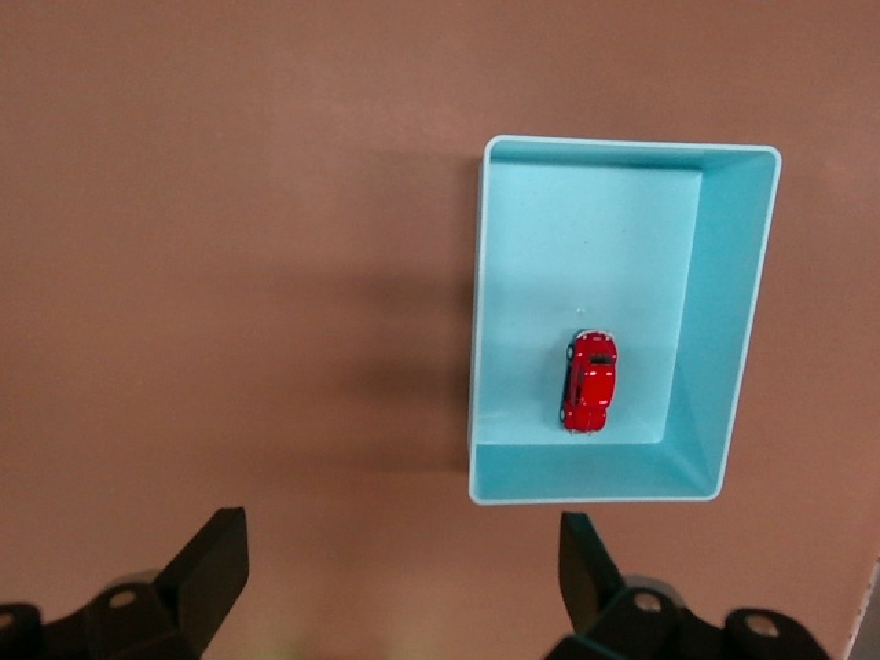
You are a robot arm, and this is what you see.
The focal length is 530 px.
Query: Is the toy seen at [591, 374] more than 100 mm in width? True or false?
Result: false
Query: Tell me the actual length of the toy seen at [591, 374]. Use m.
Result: 0.108 m
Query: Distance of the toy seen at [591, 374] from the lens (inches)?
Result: 20.8 in
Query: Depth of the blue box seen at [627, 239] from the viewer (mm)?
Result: 530 mm
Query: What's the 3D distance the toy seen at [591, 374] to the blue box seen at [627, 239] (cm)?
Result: 13.9 cm
